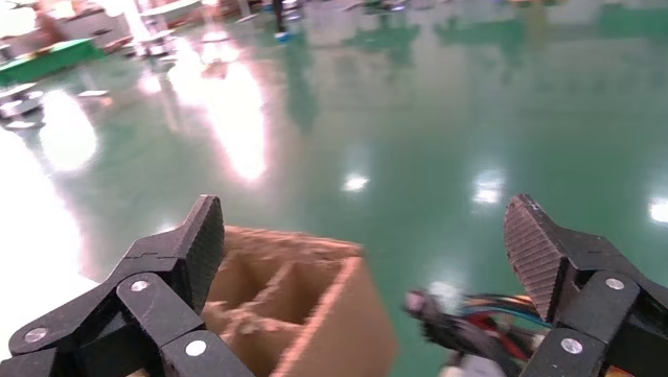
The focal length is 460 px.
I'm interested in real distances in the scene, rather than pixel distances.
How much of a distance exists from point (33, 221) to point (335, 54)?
10.433 feet

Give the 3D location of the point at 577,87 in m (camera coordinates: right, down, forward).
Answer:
(1.661, -0.693, 3.092)

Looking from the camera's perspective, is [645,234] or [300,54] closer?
[645,234]

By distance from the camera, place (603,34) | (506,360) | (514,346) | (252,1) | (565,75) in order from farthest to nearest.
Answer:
(252,1), (603,34), (565,75), (514,346), (506,360)

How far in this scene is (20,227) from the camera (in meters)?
2.819

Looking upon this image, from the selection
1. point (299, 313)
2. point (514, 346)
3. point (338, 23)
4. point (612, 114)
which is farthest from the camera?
point (338, 23)

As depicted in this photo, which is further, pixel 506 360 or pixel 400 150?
pixel 400 150

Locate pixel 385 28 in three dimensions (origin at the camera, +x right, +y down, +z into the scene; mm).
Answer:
(602, -1885, 5352)

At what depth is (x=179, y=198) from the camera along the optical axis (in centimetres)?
278.6

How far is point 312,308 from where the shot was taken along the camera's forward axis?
0.516 meters

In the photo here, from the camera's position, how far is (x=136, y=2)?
21.549 feet

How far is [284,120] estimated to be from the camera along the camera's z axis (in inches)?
139.42

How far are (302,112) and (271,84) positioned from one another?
0.934 metres

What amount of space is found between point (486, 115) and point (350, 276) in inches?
109.56

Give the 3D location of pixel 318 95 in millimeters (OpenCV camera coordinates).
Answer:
(-134, -788, 3858)

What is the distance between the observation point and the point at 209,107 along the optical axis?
4101mm

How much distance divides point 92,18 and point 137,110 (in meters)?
2.834

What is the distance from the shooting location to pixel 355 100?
361.1 centimetres

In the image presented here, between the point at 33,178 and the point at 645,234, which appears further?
the point at 33,178

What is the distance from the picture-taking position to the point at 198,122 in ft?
12.625

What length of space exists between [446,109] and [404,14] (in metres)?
3.189

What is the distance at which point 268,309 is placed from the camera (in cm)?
47.2

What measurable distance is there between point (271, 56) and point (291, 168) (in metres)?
2.766
